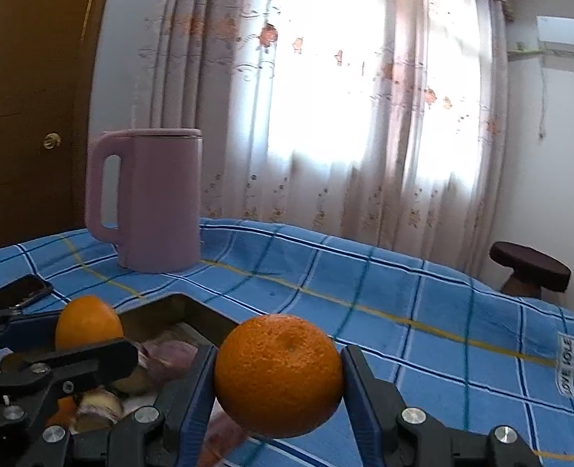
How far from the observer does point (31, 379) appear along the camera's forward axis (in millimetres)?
74

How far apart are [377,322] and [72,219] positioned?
1.078 metres

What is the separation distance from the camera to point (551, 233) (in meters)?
1.779

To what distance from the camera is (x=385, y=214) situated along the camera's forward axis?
1529mm

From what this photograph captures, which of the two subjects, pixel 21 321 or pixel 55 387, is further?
pixel 21 321

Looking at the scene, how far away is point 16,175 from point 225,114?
2.457 ft

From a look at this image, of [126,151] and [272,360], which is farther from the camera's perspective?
[126,151]

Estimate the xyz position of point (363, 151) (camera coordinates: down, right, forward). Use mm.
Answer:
(-378, 348, 1417)

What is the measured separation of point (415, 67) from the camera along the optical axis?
1.388 metres

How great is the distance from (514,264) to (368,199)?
1.060m

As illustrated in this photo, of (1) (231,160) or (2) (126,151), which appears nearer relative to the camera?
(2) (126,151)

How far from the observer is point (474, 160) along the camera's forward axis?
1.869 metres

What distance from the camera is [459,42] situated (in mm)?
1583

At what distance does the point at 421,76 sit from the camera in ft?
4.658

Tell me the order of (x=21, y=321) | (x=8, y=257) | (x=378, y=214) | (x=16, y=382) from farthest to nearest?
1. (x=378, y=214)
2. (x=8, y=257)
3. (x=21, y=321)
4. (x=16, y=382)

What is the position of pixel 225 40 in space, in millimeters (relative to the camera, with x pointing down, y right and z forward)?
(-683, -207, 974)

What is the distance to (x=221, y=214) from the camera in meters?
1.140

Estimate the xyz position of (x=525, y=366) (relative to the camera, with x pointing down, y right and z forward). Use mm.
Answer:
(148, 290, 285)

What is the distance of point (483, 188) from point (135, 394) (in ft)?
7.792

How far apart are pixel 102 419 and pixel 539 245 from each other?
2612 millimetres

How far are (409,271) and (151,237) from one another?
0.371m

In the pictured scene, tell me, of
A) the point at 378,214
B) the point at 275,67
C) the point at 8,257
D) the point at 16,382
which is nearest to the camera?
the point at 16,382

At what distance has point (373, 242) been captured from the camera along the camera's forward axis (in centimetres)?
148.3
